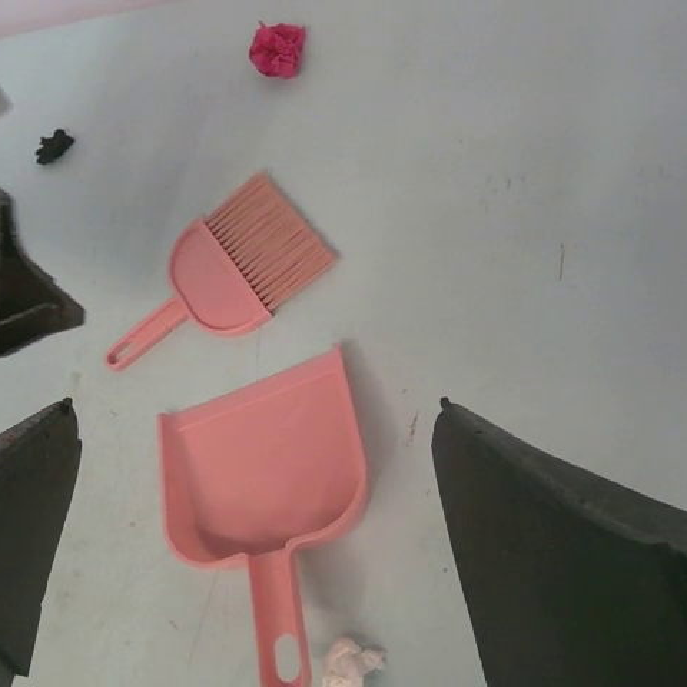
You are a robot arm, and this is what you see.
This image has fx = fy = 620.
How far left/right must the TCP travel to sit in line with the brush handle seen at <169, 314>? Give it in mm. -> left: 72 millimetres
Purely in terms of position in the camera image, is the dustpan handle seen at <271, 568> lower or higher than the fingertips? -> lower
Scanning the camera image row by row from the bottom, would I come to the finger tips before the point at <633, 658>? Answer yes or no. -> no
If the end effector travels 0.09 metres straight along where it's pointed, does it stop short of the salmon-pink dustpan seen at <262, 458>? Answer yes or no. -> yes
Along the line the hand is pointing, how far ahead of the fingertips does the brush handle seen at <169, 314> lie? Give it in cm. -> 25.0 centimetres
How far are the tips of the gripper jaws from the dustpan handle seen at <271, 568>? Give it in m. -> 0.237 metres
